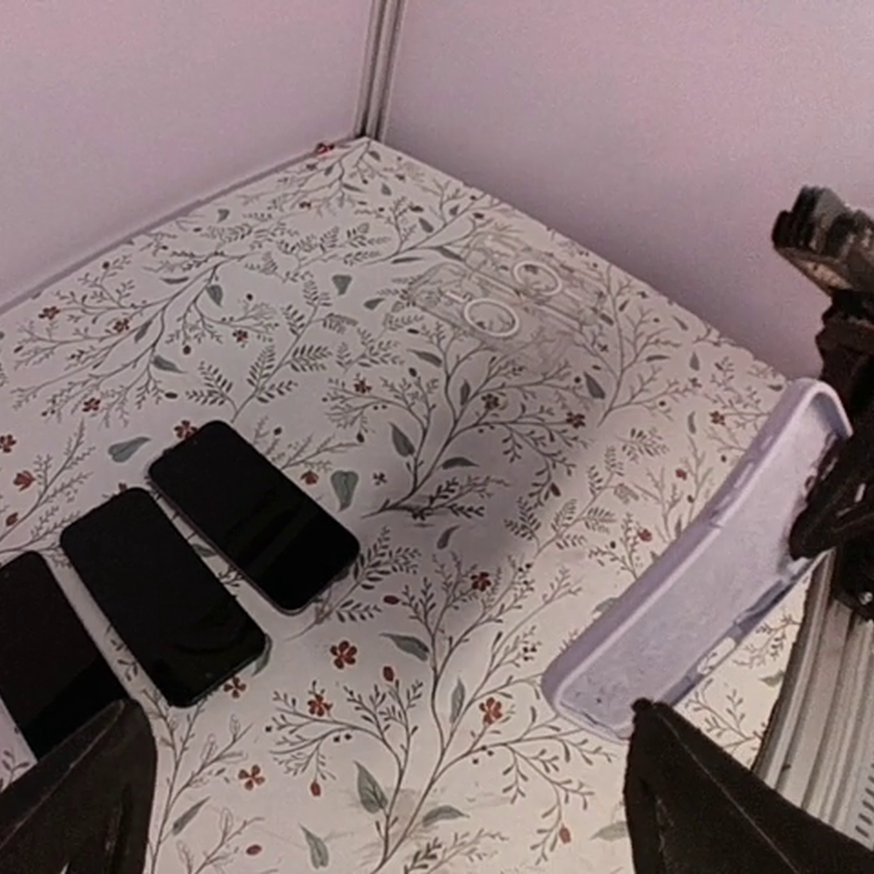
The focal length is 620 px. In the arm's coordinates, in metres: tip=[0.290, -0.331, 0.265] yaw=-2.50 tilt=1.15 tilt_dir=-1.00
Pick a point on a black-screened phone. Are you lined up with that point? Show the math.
Black-screened phone: at (53, 678)
Spot straight below the gripper: (310, 825)
Offset right in the image ≈ -0.155 m
Offset up in the image ≈ 0.065 m
Image right, in the arm's axes = (cos(yaw), sin(yaw)) = (cos(-2.50), sin(-2.50)) = (-0.801, -0.598)
Image up, in the arm's axes = (-sin(yaw), cos(yaw)) = (0.598, -0.801)
Move = offset right * image right + offset up * image up = -0.155 * (-0.801, -0.598) + 0.065 * (0.598, -0.801) = (0.163, 0.041) m
Target = tip + move = (0.290, -0.331) + (0.163, 0.041) = (0.453, -0.290) m
Distance to move = sqrt(0.163^2 + 0.041^2) = 0.168 m
Lined up (within 0.02 m)? 0.168 >= 0.02, so no
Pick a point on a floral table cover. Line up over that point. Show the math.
Floral table cover: at (510, 487)
Spot straight below the gripper: (310, 825)
Offset right in the image ≈ 0.133 m
Offset up in the image ≈ 0.239 m
Image right, in the arm's axes = (cos(yaw), sin(yaw)) = (cos(-2.50), sin(-2.50)) = (-0.801, -0.598)
Image up, in the arm's axes = (-sin(yaw), cos(yaw)) = (0.598, -0.801)
Move = offset right * image right + offset up * image up = 0.133 * (-0.801, -0.598) + 0.239 * (0.598, -0.801) = (0.036, -0.271) m
Target = tip + move = (0.290, -0.331) + (0.036, -0.271) = (0.326, -0.602) m
Distance to move = sqrt(0.036^2 + (-0.271)^2) = 0.273 m
Lined up to begin with (within 0.02 m)? 0.273 >= 0.02, so no
